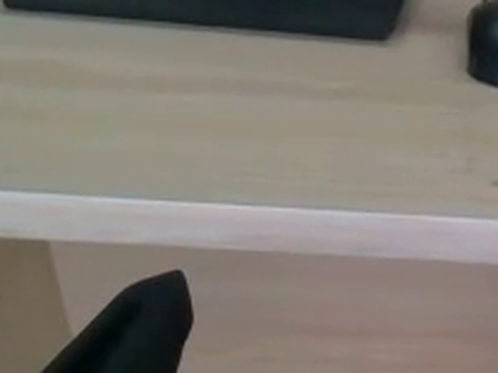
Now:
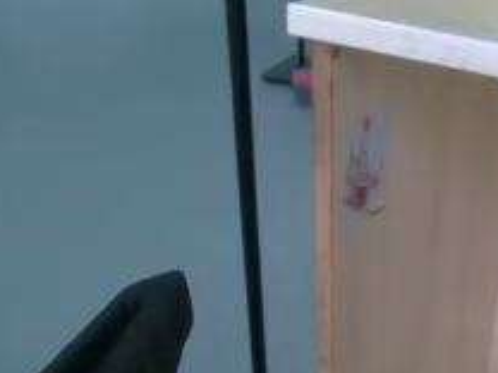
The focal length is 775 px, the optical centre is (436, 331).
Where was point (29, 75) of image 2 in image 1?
out of view
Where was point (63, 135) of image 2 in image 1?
out of view
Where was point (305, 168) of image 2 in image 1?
out of view
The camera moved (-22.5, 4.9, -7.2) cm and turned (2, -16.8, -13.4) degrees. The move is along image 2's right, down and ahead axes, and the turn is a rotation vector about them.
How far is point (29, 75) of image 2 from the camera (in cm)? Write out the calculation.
In image 1: out of view, so can't triangulate
Depth ≈ 258.8 cm
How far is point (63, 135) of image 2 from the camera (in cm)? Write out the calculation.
In image 1: out of view, so can't triangulate
Depth ≈ 228.6 cm
